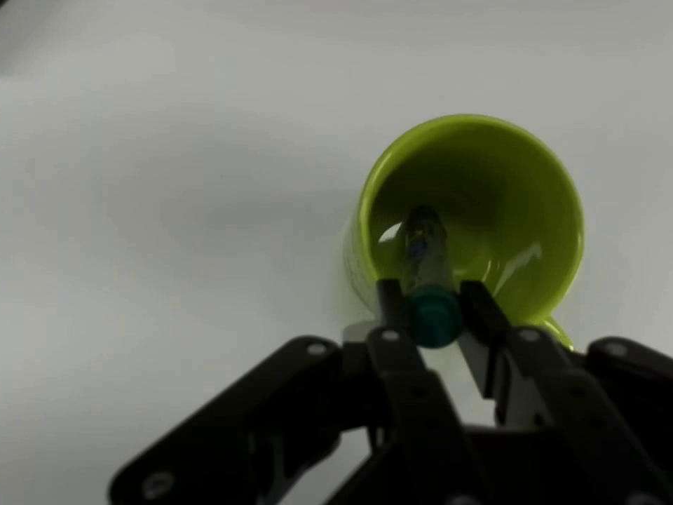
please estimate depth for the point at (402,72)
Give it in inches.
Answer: 11.6 inches
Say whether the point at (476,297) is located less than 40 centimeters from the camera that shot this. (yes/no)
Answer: yes
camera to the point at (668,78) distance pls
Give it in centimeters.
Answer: 30.1 centimeters
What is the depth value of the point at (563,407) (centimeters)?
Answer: 9.3 centimeters
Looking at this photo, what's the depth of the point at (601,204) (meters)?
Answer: 0.292 meters
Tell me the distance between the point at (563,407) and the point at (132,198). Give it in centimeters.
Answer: 24.8 centimeters
